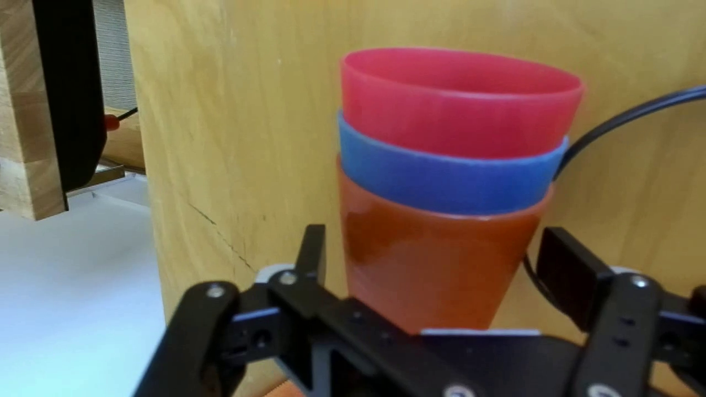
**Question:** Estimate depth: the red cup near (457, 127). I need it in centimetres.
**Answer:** about 10.8cm

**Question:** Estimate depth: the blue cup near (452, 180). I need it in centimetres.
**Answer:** about 11.6cm

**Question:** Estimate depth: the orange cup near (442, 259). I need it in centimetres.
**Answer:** about 13.2cm

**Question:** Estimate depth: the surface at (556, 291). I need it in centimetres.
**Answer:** about 14.8cm

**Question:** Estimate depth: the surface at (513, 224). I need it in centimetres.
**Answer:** about 12.7cm

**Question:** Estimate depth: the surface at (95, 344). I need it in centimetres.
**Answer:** about 65.1cm

